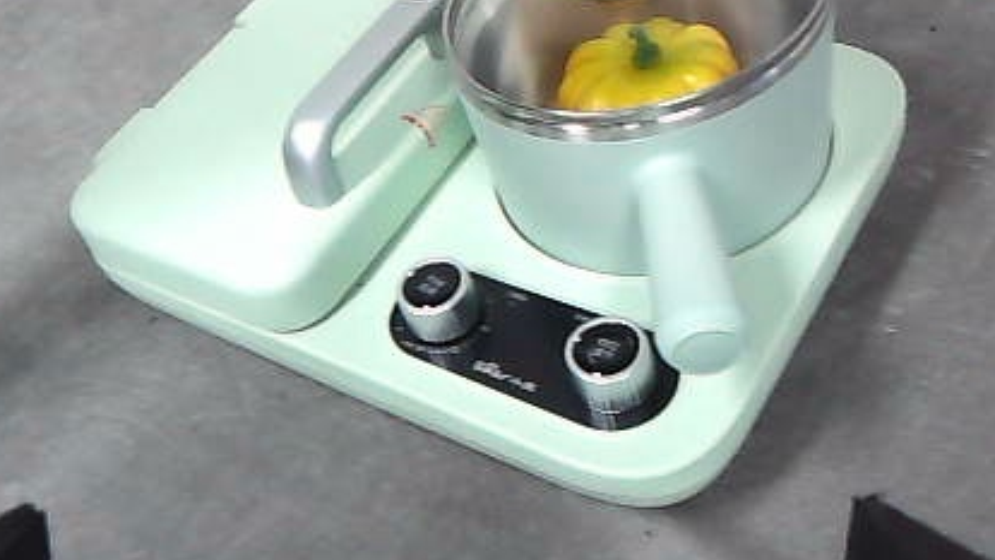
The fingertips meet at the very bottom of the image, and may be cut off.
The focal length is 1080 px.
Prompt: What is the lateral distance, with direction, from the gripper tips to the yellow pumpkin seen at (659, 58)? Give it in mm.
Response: 92 mm to the right

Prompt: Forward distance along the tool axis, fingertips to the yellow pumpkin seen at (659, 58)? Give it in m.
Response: Around 0.367 m

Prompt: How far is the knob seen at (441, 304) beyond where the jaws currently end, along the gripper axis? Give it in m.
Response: Around 0.318 m

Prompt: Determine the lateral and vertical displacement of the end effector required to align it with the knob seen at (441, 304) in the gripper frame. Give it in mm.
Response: 3 mm to the left; 104 mm down

